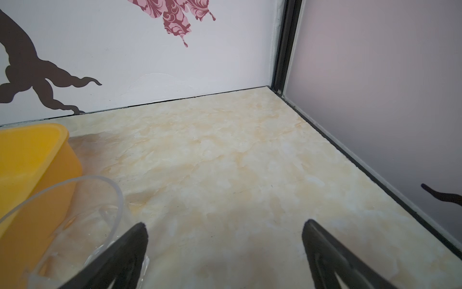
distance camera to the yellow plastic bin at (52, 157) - 17.3 centimetres
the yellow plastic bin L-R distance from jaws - left 18.3 centimetres
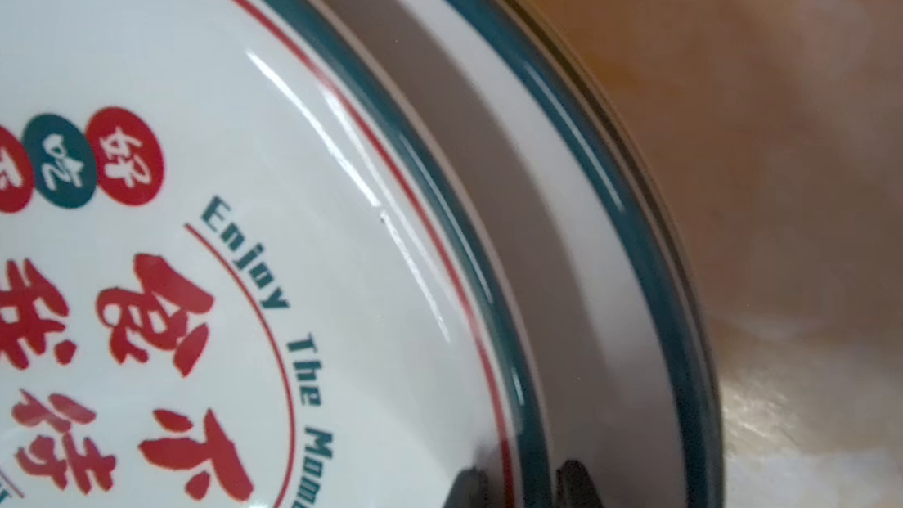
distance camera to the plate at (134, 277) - 11.6 centimetres
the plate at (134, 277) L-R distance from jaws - left 8.0 centimetres
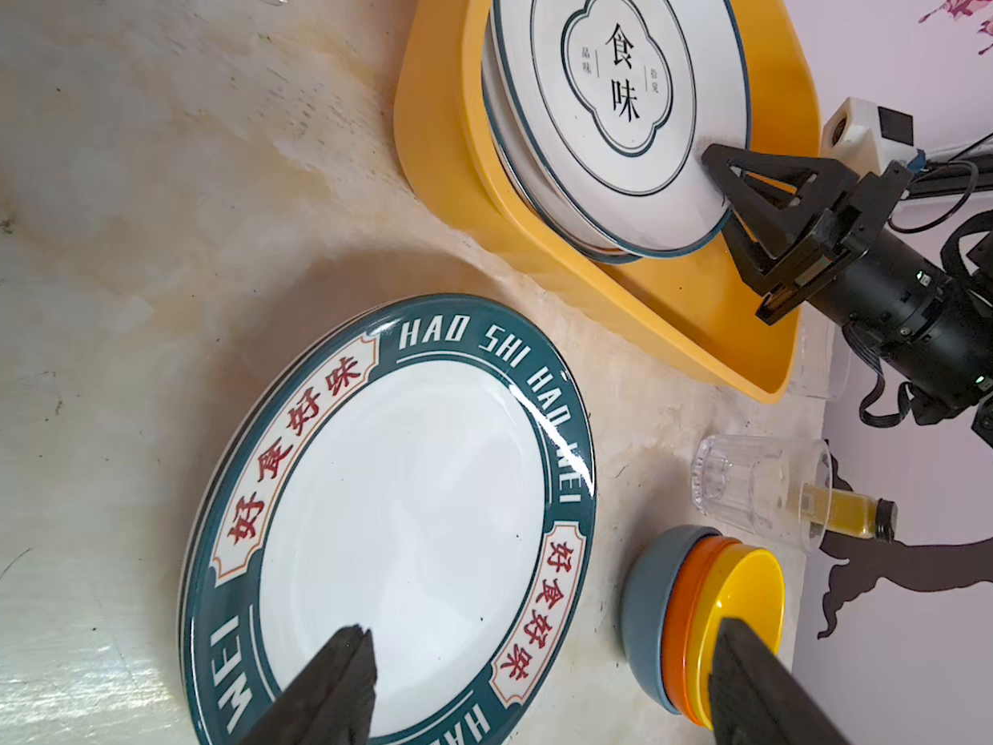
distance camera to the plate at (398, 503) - 22.5 centimetres
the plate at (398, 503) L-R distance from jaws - left 5.6 centimetres
